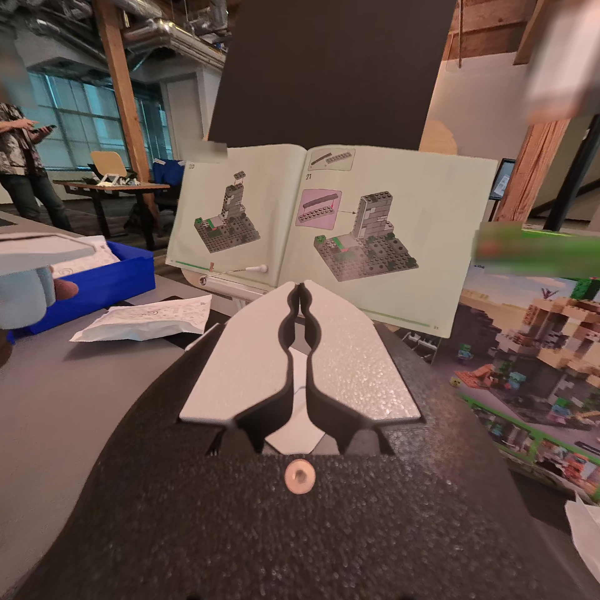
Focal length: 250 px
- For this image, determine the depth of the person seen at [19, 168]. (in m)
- 2.42 m.
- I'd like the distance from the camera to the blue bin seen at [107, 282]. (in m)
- 0.58 m.
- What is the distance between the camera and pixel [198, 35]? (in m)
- 3.60 m.
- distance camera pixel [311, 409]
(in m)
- 0.07 m.
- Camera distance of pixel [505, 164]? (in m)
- 2.05 m.
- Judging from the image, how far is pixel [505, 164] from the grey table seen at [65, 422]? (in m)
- 2.91 m.
